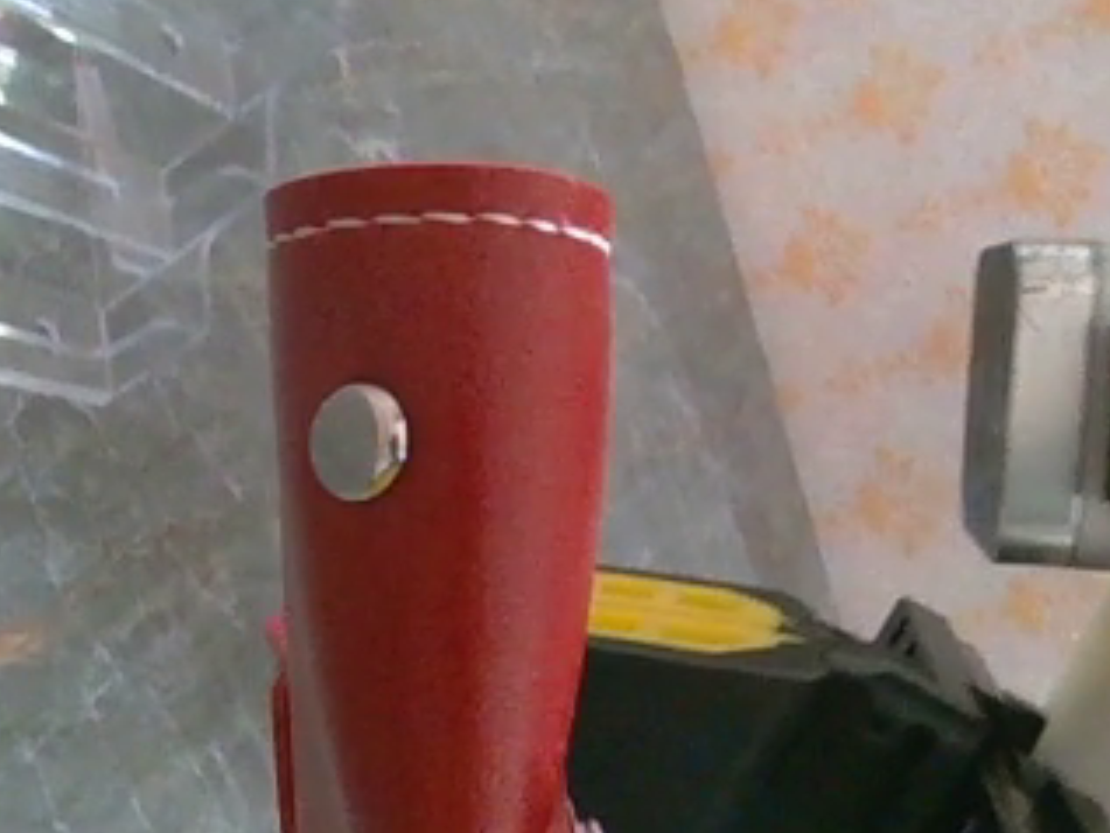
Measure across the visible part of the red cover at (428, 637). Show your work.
Physical size ≈ 1.7 cm
Endpoints: (288, 637), (583, 637)
Apparent size = 583 - 288 = 295 px
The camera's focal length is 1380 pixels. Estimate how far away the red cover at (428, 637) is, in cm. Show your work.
Depth = focal length * physical size / apparent size = 1380 * 1.7 / 295 = 8.0 cm
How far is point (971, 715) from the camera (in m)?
0.182
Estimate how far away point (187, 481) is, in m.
0.313
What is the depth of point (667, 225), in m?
0.656
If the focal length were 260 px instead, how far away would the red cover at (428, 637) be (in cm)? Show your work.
Depth = focal length * physical size / apparent size = 260 * 1.7 / 295 = 1.5 cm
